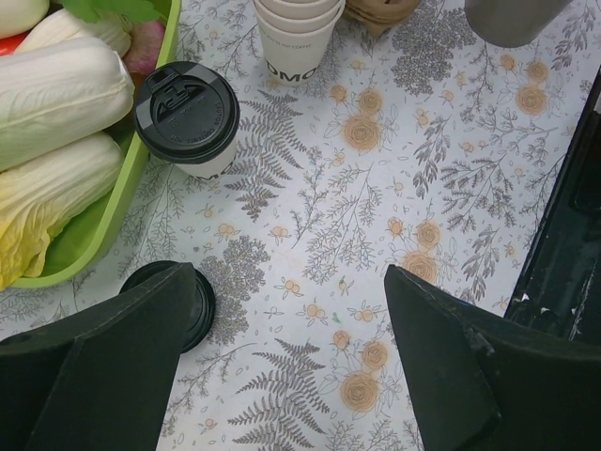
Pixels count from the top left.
Please identify which of pixel (532, 386) and pixel (461, 204) is nearest the camera. Reply in plain English. -> I'd say pixel (532, 386).
What depth would a depth sensor at the camera report for pixel (377, 287)? Reply in plain English. -> It's 0.408 m away.
How far does the camera sit from pixel (349, 122)? Reply in plain English. -> The camera is 0.438 m from pixel (349, 122).
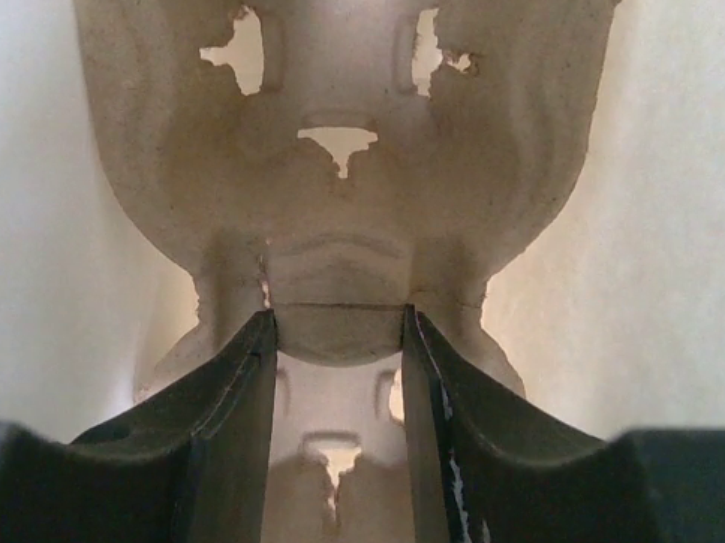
Please identify which of pixel (325, 537) and pixel (547, 430) is nearest the camera. Reply in plain English. -> I'd say pixel (547, 430).
What depth would a depth sensor at the camera report for pixel (574, 322)? Reply in plain English. -> It's 0.265 m away.
How far does the camera sit from pixel (312, 534)? Reply in plain English. -> The camera is 0.172 m from pixel (312, 534).
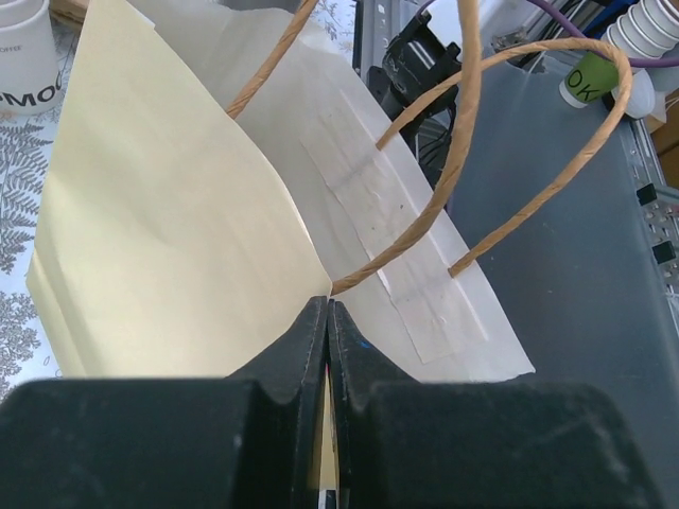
Please identify which of pixel (393, 51) and pixel (611, 238) is nearest the camera. Reply in plain English. -> I'd say pixel (393, 51).
What depth would a depth sensor at the camera report for pixel (516, 303)? Reply in plain English. -> It's 0.517 m away.
How far does the camera sit from pixel (49, 140)? Reply in plain English. -> The camera is 0.408 m from pixel (49, 140).
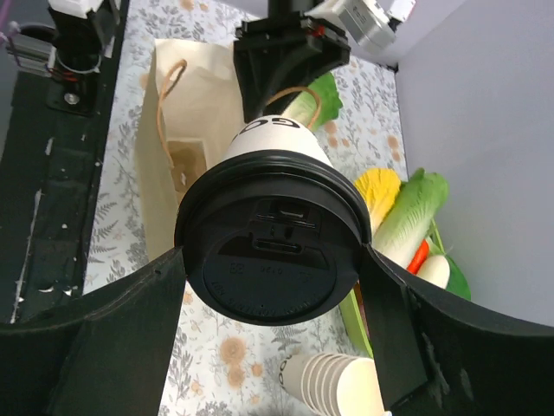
Please identify which of pixel (304, 349) and pixel (93, 29) is nearest the camera. Reply in plain English. -> I'd say pixel (93, 29).
What depth would a depth sensor at the camera report for pixel (16, 317)? Reply in plain English. -> It's 0.456 m away.
How far does the camera sit from pixel (252, 310)? Reply in plain English. -> The camera is 0.156 m from pixel (252, 310).
